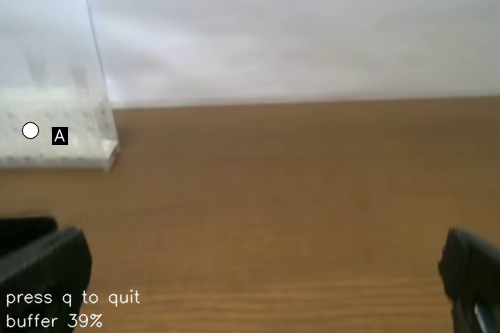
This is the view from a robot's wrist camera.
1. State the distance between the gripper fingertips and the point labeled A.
Roughly 441 mm.
